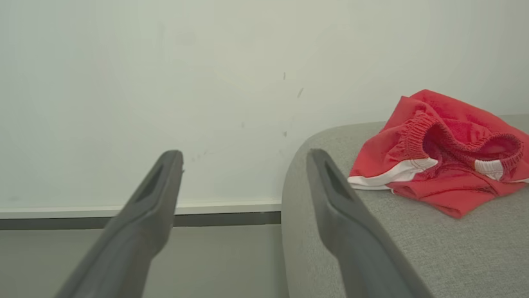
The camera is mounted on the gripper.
(1) how wide would u say the red cloth is
Measure in m.
Solution: 0.153 meters
(2) How far does the camera sit from the red cloth? Measure in m.
Solution: 0.323 meters
